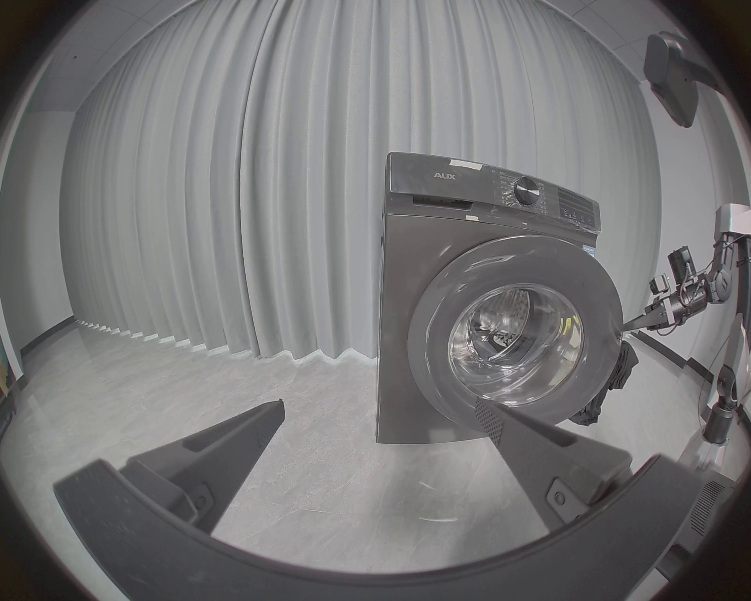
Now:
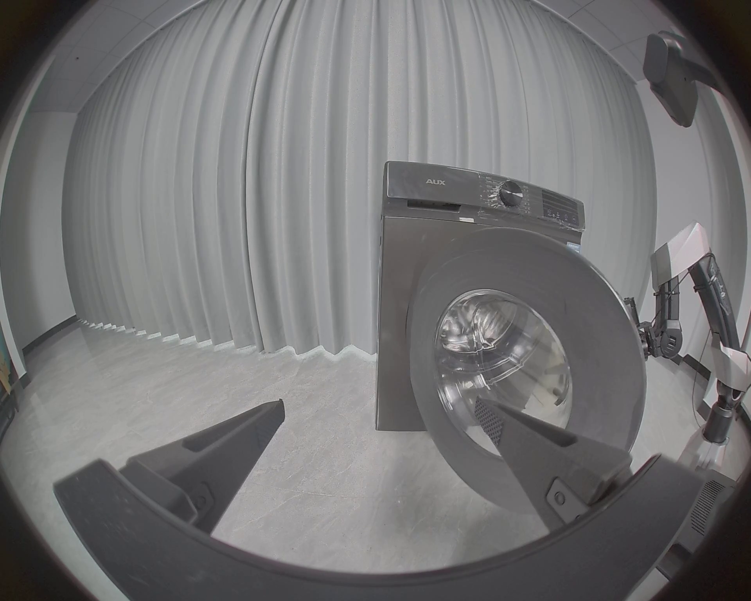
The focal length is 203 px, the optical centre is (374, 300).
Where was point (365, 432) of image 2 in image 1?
[364, 444]
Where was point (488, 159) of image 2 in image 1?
[495, 155]
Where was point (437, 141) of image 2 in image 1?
[441, 136]
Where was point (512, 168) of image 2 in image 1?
[519, 165]
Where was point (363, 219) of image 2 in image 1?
[363, 218]
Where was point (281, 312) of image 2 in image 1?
[277, 315]
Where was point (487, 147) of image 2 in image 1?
[493, 143]
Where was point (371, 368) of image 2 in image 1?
[371, 374]
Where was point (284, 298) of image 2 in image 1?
[280, 301]
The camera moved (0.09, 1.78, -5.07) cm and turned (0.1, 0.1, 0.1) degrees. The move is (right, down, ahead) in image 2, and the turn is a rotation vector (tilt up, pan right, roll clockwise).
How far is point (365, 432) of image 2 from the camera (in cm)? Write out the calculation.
In image 1: (364, 444)
Lens distortion: too large to triangulate
Depth by eye: about 66.9 cm
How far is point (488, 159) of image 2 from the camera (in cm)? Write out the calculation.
In image 1: (495, 155)
Lens distortion: too large to triangulate
Depth by eye: about 78.0 cm
